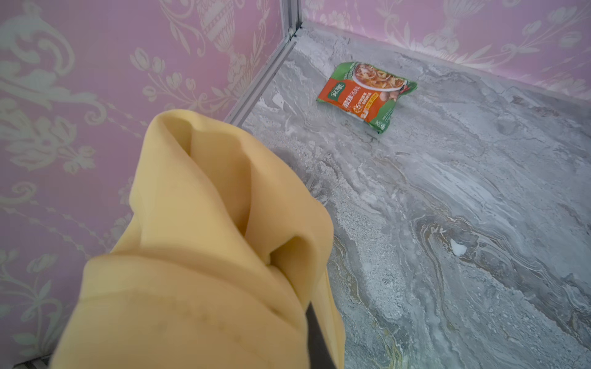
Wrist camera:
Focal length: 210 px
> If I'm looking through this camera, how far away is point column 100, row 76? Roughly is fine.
228 mm.
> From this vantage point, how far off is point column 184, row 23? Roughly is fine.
288 mm.
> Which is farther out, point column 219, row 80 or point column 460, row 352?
Point column 219, row 80.
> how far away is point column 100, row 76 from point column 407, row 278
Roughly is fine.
430 mm.
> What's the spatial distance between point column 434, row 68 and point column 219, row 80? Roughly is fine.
411 mm.
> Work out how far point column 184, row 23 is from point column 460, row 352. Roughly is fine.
525 mm.
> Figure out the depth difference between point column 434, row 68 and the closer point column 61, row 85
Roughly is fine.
197 mm.
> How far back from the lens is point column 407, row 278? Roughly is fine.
272 mm.
